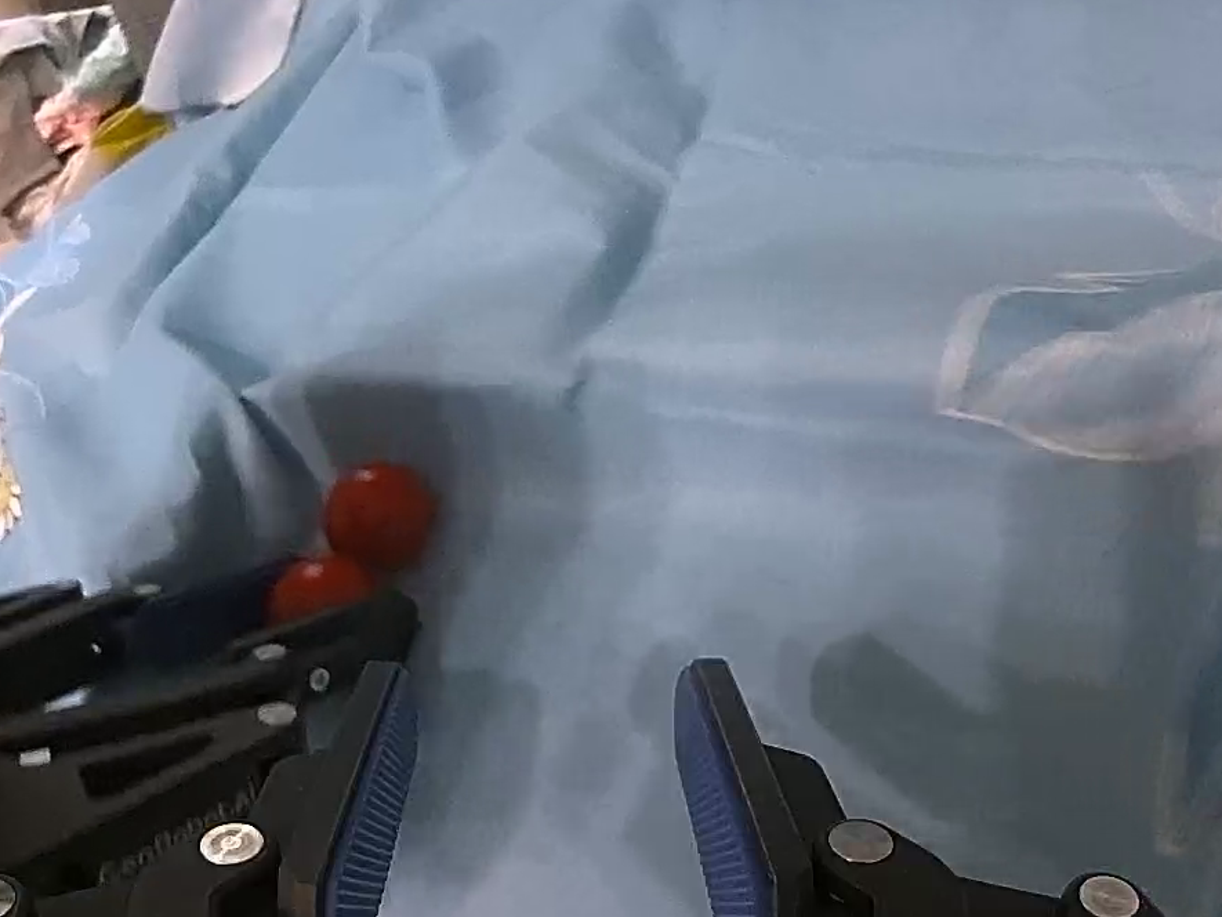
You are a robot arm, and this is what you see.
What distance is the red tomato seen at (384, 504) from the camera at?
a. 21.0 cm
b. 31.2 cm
a. 21.0 cm
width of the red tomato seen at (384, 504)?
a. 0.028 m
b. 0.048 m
a. 0.028 m
